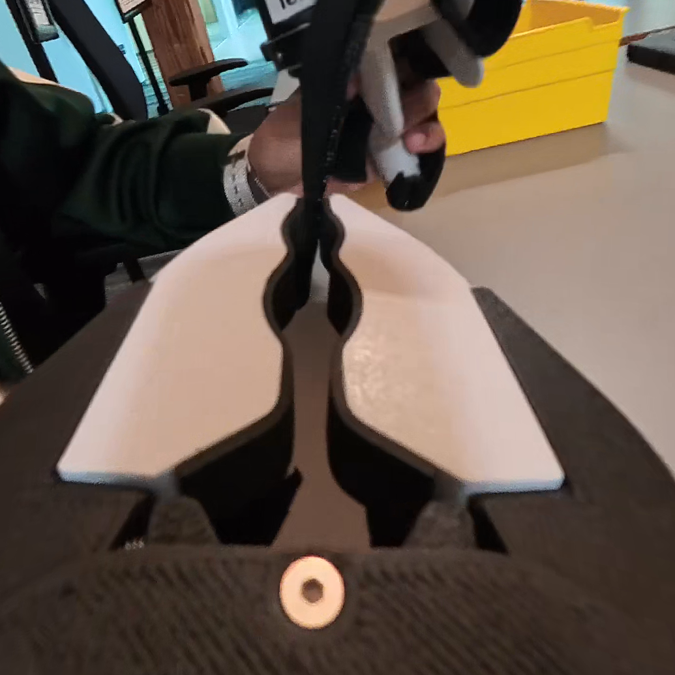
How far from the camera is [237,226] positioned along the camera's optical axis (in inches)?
4.31

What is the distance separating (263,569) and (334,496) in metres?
0.185

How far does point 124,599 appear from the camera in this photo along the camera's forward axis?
5.5 cm

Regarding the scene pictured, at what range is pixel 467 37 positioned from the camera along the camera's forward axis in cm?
18.6

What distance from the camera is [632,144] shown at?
1.453 ft

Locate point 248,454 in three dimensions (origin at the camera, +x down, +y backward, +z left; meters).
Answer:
(0.014, -0.073, 0.012)

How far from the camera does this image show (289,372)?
0.082m

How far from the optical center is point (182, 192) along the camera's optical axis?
357 mm

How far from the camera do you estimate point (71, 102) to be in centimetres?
36.8

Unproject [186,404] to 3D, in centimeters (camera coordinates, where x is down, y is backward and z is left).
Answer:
(0.8, -7.6, 2.1)

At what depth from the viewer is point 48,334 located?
34.2 cm

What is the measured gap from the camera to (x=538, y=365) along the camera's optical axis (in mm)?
85

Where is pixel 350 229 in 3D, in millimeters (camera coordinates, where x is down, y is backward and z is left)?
(-24, -111, -2)
